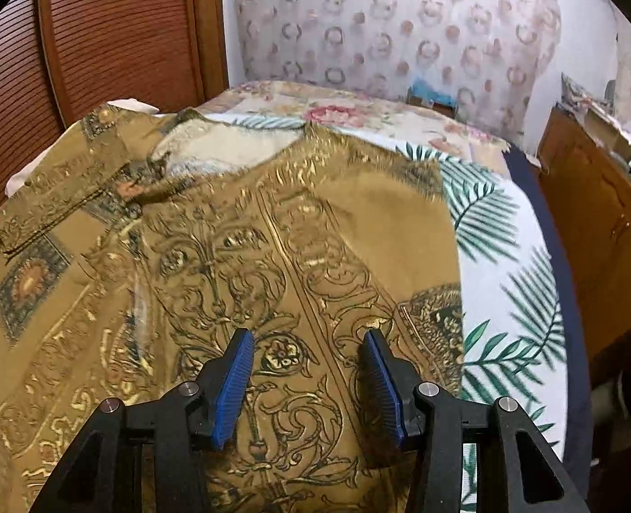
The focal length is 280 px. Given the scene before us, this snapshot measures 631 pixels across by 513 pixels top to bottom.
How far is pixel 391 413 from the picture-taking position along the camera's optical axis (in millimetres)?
74

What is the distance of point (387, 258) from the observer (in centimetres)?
16.1

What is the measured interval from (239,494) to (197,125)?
366 mm

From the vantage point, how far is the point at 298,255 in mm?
160

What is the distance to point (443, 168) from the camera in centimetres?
25.0

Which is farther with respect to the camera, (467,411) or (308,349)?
(308,349)

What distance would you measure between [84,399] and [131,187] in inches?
7.37

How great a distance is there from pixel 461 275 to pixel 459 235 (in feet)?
0.132

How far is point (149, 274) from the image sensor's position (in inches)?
5.89

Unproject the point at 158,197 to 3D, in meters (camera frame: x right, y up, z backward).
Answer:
(-0.121, 0.047, -0.191)

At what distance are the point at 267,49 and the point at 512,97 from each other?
69.17 inches

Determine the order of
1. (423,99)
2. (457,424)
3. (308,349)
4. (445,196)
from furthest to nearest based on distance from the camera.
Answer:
(423,99), (445,196), (308,349), (457,424)

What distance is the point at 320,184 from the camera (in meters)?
0.208

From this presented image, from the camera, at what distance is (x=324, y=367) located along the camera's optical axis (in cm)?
12.1

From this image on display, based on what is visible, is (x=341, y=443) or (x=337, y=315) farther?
(x=337, y=315)

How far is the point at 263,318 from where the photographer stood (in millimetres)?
135

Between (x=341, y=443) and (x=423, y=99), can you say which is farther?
(x=423, y=99)

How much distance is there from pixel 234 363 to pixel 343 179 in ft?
0.543

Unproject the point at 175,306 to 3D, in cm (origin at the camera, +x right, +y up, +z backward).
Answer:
(-7.5, -2.6, -13.7)

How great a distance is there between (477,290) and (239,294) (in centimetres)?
14.5

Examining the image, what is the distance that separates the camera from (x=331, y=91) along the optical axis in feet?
3.971

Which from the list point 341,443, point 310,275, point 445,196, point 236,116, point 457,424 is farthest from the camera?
point 236,116

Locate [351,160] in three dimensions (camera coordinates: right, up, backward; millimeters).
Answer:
(31, 84, -236)
